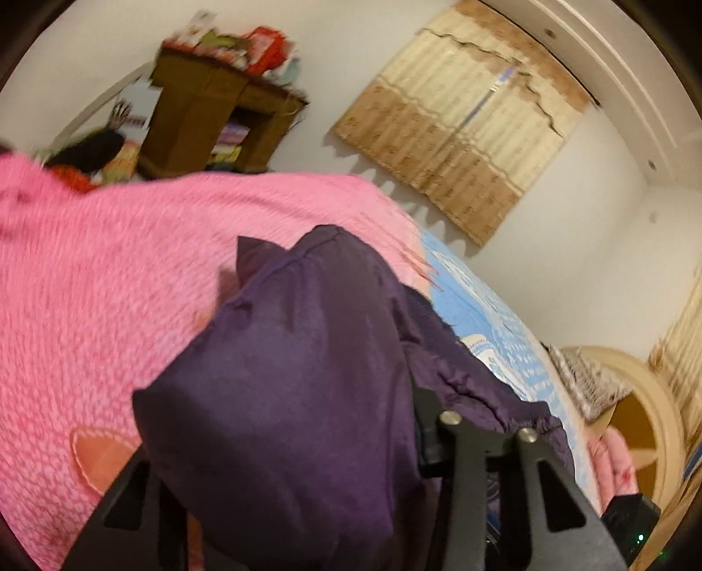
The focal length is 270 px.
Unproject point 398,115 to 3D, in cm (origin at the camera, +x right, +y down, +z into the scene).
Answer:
(40.1, -128.8, 154.2)

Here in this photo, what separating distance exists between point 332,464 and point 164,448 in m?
0.042

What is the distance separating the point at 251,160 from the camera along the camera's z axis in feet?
5.463

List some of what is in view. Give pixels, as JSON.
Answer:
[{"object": "bed", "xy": [87, 286]}]

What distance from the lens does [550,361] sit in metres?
1.087

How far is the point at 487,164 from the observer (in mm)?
1521

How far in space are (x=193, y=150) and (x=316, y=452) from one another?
1533 millimetres

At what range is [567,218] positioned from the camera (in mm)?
1490

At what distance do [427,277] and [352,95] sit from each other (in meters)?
1.787

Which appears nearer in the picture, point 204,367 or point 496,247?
point 204,367

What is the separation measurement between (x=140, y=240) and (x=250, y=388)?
0.177 m

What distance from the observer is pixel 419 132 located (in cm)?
156.1

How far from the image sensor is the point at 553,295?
5.743 feet

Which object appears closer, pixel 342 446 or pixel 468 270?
pixel 342 446

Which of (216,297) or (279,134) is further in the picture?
(279,134)

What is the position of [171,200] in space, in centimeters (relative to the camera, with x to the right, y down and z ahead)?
(-16.9, -9.9, 21.8)

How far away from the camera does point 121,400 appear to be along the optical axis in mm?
89

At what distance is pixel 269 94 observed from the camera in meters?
1.251
